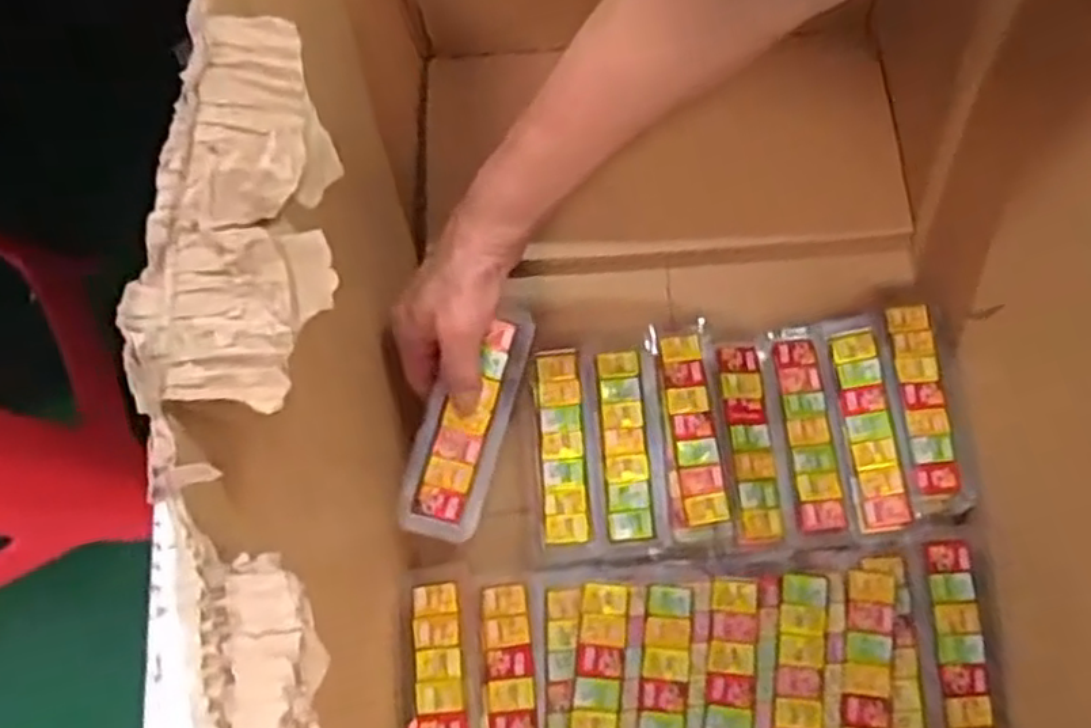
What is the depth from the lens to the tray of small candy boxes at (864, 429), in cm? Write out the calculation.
Edges: (850, 321), (890, 534)
Real size across the view ≈ 13.4 cm
Apparent size = √((890 - 850)² + (534 - 321)²) = 217 px
Focal length ≈ 860 px
Distance from the camera = focal length × real size / apparent size = 860 × 13.4 / 217 = 53.1 cm
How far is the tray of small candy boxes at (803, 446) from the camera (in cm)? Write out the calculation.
Edges: (792, 328), (826, 539)
Real size across the view ≈ 13.3 cm
Apparent size = √((826 - 792)² + (539 - 328)²) = 214 px
Distance from the camera = focal length × real size / apparent size = 860 × 13.3 / 214 = 53.4 cm
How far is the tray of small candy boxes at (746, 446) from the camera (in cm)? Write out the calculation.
Edges: (737, 343), (763, 547)
Real size across the view ≈ 12.9 cm
Apparent size = √((763 - 737)² + (547 - 343)²) = 206 px
Distance from the camera = focal length × real size / apparent size = 860 × 12.9 / 206 = 53.9 cm
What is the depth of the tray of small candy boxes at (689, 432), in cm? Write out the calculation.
Edges: (676, 328), (704, 544)
Real size across the view ≈ 13.5 cm
Apparent size = √((704 - 676)² + (544 - 328)²) = 218 px
Distance from the camera = focal length × real size / apparent size = 860 × 13.5 / 218 = 53.3 cm
